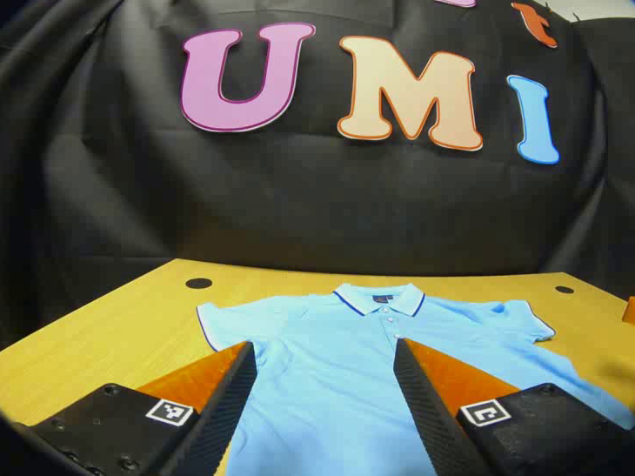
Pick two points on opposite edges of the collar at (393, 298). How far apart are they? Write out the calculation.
Actual size: about 14.3 cm
Edges: (341, 298), (423, 299)
Apparent size = sqrt((423 - 341)^2 + (299 - 298)^2) = 82 px
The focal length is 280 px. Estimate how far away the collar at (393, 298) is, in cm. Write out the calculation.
Depth = focal length * actual size / apparent size = 280 * 14.3 / 82 = 48.8 cm
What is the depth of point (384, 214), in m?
0.579
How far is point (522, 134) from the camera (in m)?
0.525
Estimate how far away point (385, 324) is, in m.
0.382
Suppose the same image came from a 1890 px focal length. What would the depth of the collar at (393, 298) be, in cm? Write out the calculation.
Depth = focal length * actual size / apparent size = 1890 * 14.3 / 82 = 329.6 cm
